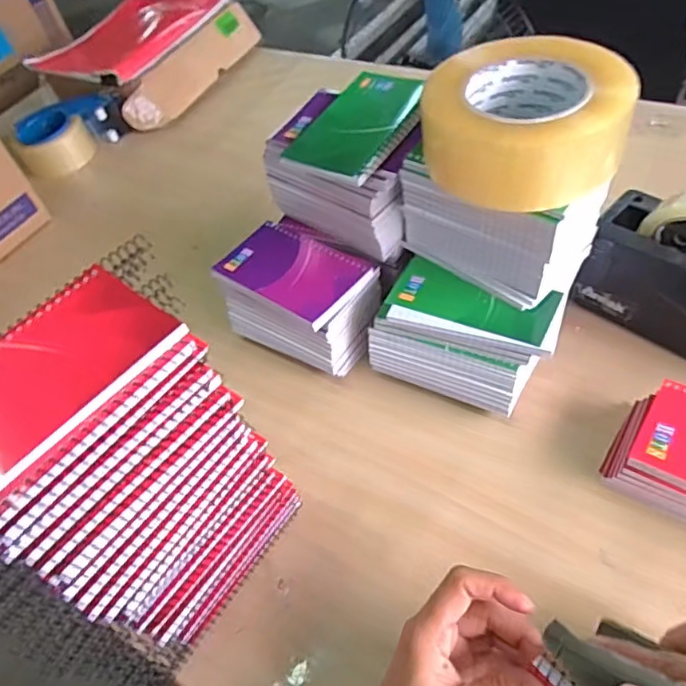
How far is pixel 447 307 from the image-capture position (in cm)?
47.0

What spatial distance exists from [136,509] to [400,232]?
32.5 centimetres

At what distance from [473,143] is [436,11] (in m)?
0.833

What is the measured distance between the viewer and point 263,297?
51.4 centimetres

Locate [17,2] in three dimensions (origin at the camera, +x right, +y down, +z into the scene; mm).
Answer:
(-686, -717, 1236)

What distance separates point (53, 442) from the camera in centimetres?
26.8

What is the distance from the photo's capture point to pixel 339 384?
55.6cm

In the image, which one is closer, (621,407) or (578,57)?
(578,57)

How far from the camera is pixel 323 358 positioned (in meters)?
0.518

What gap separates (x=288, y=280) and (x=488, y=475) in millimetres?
240

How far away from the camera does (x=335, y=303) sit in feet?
1.602

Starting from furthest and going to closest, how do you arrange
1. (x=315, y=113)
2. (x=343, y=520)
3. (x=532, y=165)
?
(x=315, y=113), (x=343, y=520), (x=532, y=165)

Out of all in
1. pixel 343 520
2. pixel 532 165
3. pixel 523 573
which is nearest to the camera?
pixel 532 165

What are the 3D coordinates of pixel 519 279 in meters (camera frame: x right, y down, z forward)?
(0.136, -0.049, 0.446)

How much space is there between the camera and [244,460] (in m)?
0.373

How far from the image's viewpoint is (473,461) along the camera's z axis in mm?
480

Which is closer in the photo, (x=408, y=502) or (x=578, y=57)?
(x=578, y=57)

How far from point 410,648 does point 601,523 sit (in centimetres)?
18.8

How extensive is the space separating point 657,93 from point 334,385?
2059 mm

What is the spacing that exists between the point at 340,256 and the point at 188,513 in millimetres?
273

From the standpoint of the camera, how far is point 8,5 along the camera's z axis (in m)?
1.219

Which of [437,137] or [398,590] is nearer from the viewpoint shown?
[437,137]

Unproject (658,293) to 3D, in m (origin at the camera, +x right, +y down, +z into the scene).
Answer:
(0.268, -0.042, 0.491)
